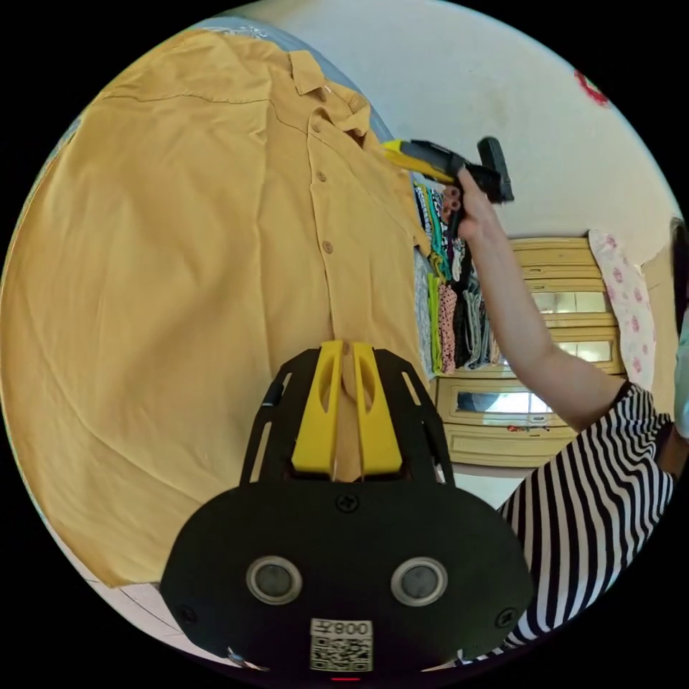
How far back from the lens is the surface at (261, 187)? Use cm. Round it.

14 centimeters.

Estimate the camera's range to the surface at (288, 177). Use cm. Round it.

16 centimeters.

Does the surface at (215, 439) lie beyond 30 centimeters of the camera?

No.

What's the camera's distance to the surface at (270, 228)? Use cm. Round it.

16 centimeters.

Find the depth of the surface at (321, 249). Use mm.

210 millimeters.

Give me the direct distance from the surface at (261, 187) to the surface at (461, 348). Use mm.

1141 millimeters.

